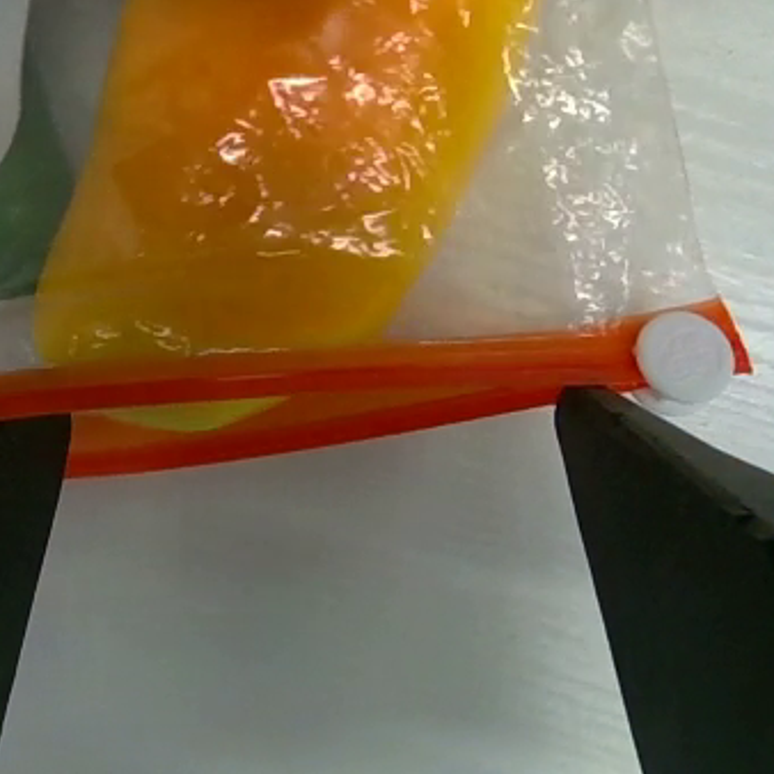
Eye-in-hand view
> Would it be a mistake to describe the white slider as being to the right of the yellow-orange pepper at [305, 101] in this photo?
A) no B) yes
A)
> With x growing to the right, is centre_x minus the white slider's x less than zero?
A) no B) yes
B)
